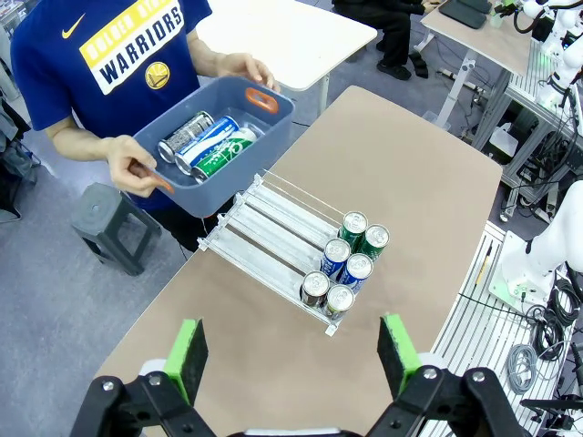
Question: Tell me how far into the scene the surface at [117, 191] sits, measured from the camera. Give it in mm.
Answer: About 1407 mm.

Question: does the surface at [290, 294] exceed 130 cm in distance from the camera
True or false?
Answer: False.

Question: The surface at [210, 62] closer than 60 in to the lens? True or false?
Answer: True.

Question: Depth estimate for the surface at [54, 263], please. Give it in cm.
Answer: About 169.0 cm.

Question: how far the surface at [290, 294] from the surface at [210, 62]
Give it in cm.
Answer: About 59.5 cm.

